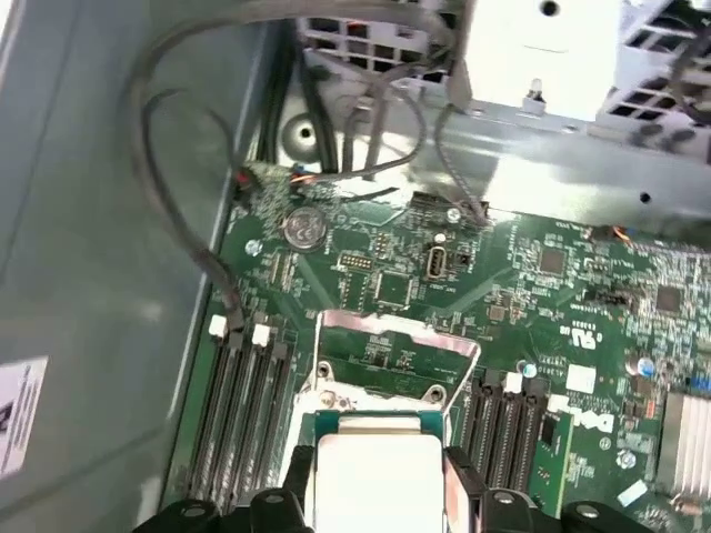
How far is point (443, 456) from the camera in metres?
0.141

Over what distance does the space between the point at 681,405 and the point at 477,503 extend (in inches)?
5.82

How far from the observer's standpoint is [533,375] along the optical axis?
8.03 inches

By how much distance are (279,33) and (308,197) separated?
3.88 inches

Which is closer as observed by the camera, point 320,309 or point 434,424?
point 434,424

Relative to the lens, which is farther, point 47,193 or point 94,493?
point 94,493

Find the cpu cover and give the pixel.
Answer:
(389, 329)

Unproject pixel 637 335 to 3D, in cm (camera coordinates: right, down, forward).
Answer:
(13.6, 3.1, 21.1)

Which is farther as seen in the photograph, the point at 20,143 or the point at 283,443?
the point at 283,443

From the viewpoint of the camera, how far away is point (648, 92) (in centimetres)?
20.4

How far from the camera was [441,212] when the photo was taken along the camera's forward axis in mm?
220

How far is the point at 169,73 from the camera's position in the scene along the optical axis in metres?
0.146

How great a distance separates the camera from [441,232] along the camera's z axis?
0.219m

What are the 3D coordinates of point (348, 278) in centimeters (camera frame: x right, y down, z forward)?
(-0.4, 0.3, 21.8)

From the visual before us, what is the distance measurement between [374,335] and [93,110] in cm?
14.6

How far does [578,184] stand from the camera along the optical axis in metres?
0.233

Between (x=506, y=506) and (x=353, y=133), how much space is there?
19.7cm

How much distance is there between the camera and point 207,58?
0.172 metres
